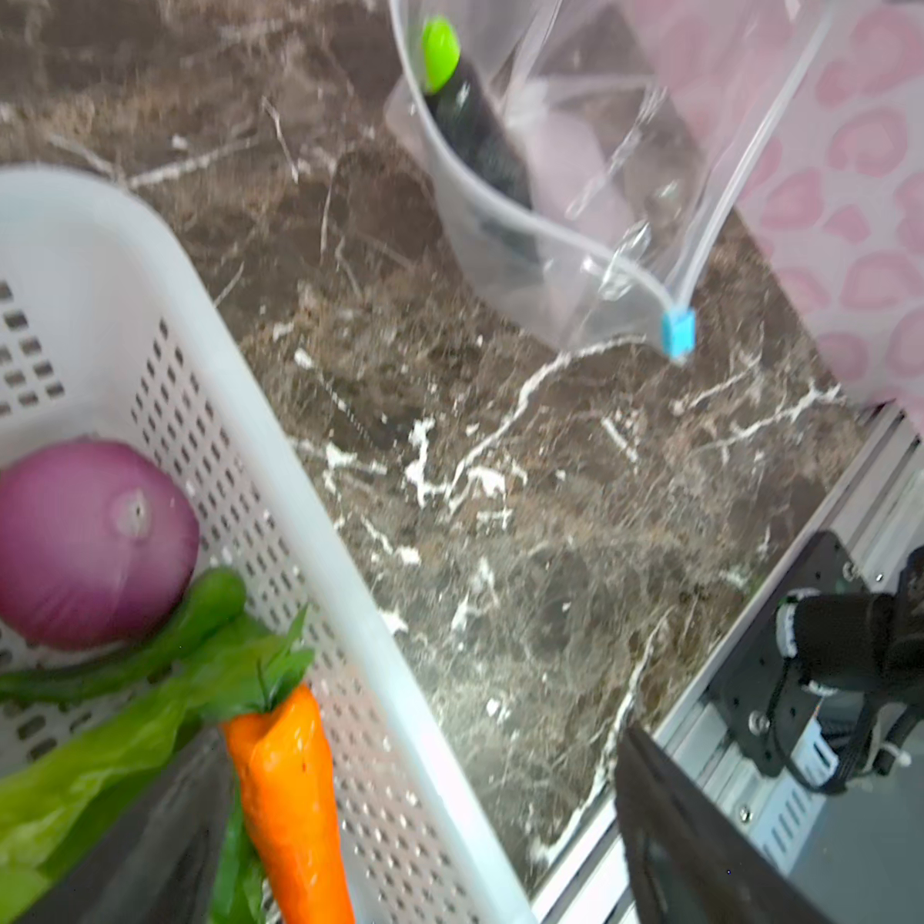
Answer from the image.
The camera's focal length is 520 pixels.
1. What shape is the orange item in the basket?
It is long and tapered, like a carrot.
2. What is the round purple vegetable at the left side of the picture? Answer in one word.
Onion
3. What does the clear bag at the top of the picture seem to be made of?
It seems to be made of thin, transparent plastic.
4. The slim green pod located at x=146, y=655 is how far from the camera? Round it.
Roughly 20 centimetres
